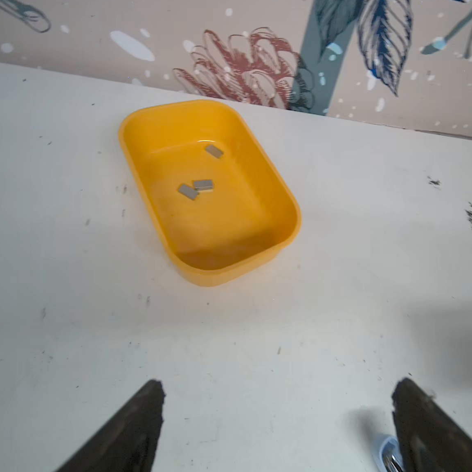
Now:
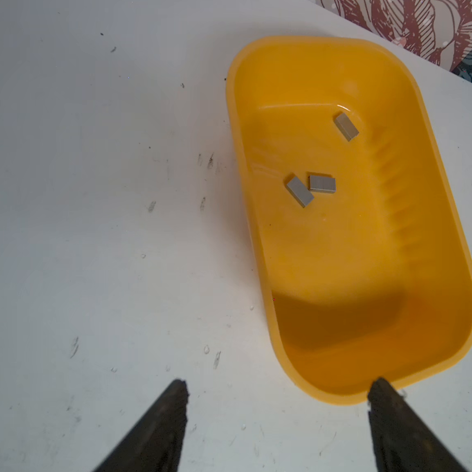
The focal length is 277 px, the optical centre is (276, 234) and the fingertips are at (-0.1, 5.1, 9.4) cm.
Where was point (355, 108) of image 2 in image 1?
[216, 139]
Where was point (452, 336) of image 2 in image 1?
[291, 231]
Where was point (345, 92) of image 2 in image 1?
[204, 131]
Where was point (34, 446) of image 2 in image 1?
[19, 381]
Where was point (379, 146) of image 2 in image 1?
[237, 155]
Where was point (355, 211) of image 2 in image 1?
[231, 195]
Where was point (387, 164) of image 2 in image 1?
[243, 164]
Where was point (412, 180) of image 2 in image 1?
[255, 167]
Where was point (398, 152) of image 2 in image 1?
[245, 154]
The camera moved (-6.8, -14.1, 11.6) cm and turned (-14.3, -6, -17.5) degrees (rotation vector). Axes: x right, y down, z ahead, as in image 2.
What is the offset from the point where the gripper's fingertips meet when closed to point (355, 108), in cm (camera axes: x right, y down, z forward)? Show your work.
Match in image 1: (216, 139)
Lens distortion: small
With the camera's turn undone = (216, 139) rotated by (14.3, 6, 17.5) degrees = (286, 44)
Shift in x = 286 − 355 = -69 px
Pixels from centre = 286 − 276 = 10 px
Depth = (focal length × move right − pixels from centre × move ahead) / shift = (277 × (-6.8) − 10 × 11.6) / (-69) = (-1883.6 − 116) / (-69) = -1999.6 / (-69) = 29.0 cm
Right of the camera ≈ 8.3 cm
Down from the camera ≈ -12.4 cm
From the fingertips = (right, down, depth) − fingertips = (8.3, -12.4, 29.0) − (-0.1, 5.1, 9.4) = (8.4, -17.5, 19.6) cm
If I closed now, would that point be between the fingertips? no
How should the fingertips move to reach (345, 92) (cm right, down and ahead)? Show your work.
Match in image 1: (204, 131)
Lens distortion: small
With the camera's turn undone = (204, 131) rotated by (14.3, 6, 17.5) degrees = (276, 30)
Shift in x = 276 − 345 = -69 px
Pixels from centre = 276 − 276 = 0 px
Depth = (focal length × move right − pixels from centre × move ahead) / shift = (277 × (-6.8) − 0 × 11.6) / (-69) = (-1883.6 − 0) / (-69) = -1883.6 / (-69) = 27.3 cm
Right of the camera ≈ 6.8 cm
Down from the camera ≈ -13.1 cm
From the fingertips = (right, down, depth) − fingertips = (6.8, -13.1, 27.3) − (-0.1, 5.1, 9.4) = (6.9, -18.2, 17.9) cm
If I closed now, would that point be between the fingertips? no
